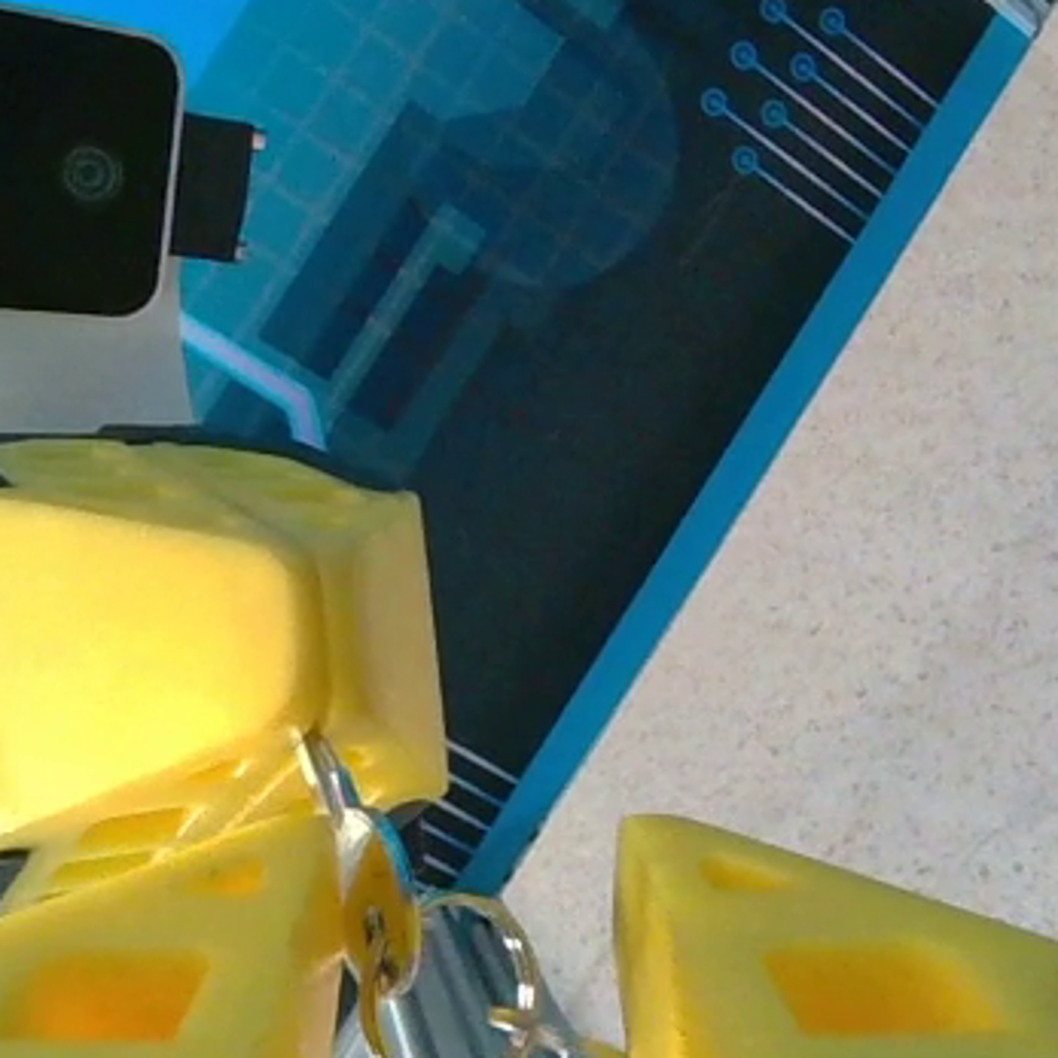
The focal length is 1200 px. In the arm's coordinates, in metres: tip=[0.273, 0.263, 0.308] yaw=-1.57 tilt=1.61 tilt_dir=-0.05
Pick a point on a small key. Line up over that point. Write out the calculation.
Small key: at (370, 885)
Going straight down, the gripper lands at: (476, 873)
Gap right in the picture ≈ -0.003 m
Gap up in the picture ≈ -0.004 m
Picture right, in the arm's axes = (cos(yaw), sin(yaw)) = (cos(-1.57), sin(-1.57)) = (0.001, -1.000)
Picture up, in the arm's axes = (-sin(yaw), cos(yaw)) = (1.000, 0.001)
Move = gap right × picture right + gap up × picture up = -0.003 × (0.001, -1.000) + (-0.004) × (1.000, 0.001) = (-0.004, 0.003) m
Target = tip + move = (0.273, 0.263) + (-0.004, 0.003) = (0.269, 0.266) m
Length of the move = √((-0.004)² + 0.003²) = 0.005 m
Lined up before the move (within 0.02 m)? 0.005 < 0.02, so yes
